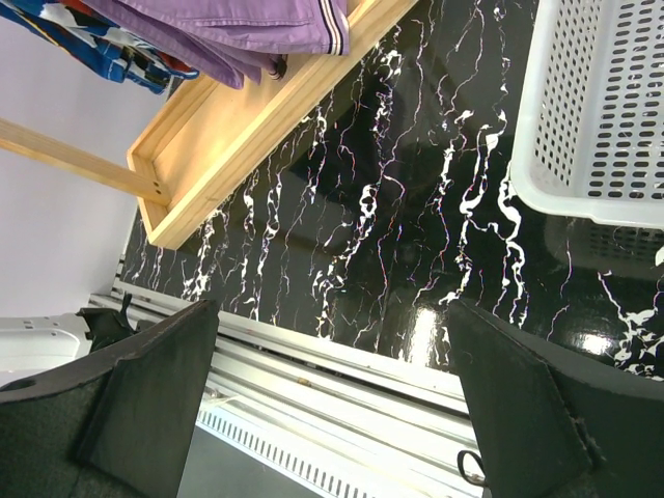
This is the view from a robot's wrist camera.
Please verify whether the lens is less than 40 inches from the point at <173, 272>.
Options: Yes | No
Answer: Yes
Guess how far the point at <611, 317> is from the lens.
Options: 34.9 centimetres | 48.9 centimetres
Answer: 34.9 centimetres
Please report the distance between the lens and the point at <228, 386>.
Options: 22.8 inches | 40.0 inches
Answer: 22.8 inches
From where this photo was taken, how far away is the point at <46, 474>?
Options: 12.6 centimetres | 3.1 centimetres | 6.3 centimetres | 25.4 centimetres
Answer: 6.3 centimetres
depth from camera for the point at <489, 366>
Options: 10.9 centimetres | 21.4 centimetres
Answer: 10.9 centimetres
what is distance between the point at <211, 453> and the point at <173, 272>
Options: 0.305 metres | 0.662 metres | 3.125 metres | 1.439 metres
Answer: 0.305 metres
